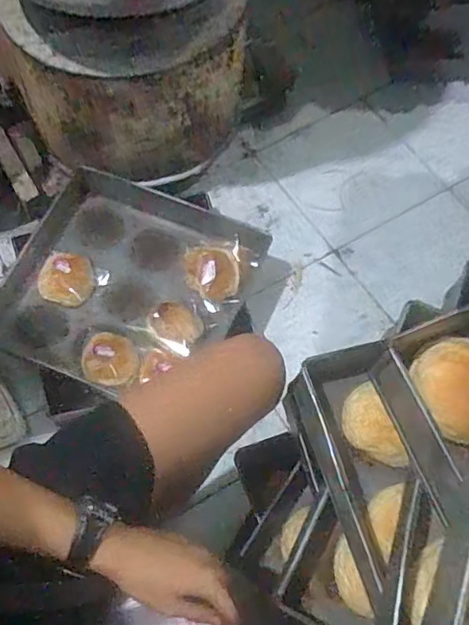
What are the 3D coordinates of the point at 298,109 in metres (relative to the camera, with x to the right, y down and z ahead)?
(0.128, -0.423, 1.283)

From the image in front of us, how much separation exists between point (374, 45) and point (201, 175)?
488 mm

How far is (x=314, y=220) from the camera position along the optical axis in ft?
3.896

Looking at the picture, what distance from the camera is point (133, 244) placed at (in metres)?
1.062

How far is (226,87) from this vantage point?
1043 mm

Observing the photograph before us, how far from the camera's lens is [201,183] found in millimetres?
1161

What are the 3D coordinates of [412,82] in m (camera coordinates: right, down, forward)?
(0.375, -0.482, 1.331)

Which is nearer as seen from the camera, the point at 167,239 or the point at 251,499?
the point at 251,499

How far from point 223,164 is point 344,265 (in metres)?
0.322

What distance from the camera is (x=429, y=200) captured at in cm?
122.9

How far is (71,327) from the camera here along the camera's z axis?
3.106ft

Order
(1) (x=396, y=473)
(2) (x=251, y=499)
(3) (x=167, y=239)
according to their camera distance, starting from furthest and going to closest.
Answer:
(3) (x=167, y=239)
(2) (x=251, y=499)
(1) (x=396, y=473)

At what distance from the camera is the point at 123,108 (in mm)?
942

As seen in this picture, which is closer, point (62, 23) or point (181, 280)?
point (62, 23)

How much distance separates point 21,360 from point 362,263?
70.4cm

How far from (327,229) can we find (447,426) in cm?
75.3

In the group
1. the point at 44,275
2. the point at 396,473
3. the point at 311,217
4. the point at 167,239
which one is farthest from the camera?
the point at 311,217

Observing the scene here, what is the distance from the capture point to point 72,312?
96.1cm

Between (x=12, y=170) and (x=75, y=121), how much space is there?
0.153 m

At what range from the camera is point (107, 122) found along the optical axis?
3.165 feet

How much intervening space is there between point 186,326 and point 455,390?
532 mm

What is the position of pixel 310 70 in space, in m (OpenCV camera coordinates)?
(0.152, -0.505, 1.296)
